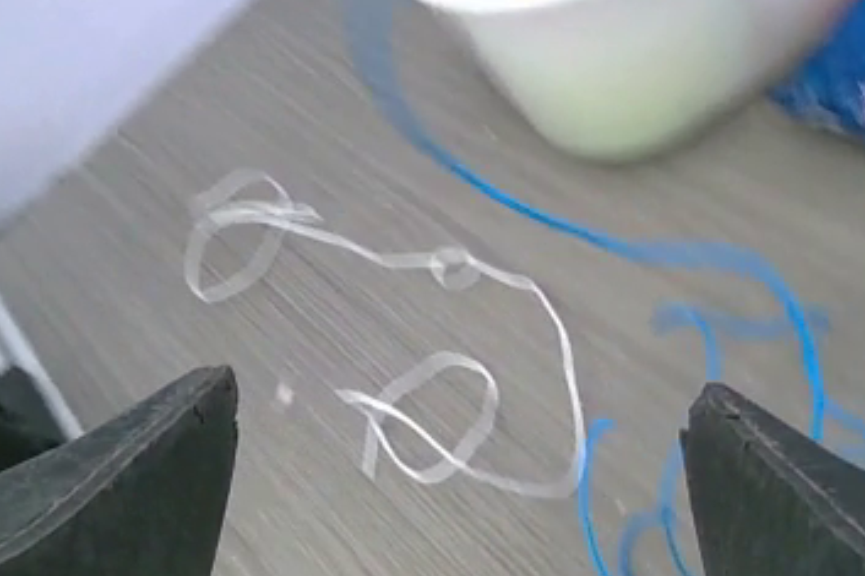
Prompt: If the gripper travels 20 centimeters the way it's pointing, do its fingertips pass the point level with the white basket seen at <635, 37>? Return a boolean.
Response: false

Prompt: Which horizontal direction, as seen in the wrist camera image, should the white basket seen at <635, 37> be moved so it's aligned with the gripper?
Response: left

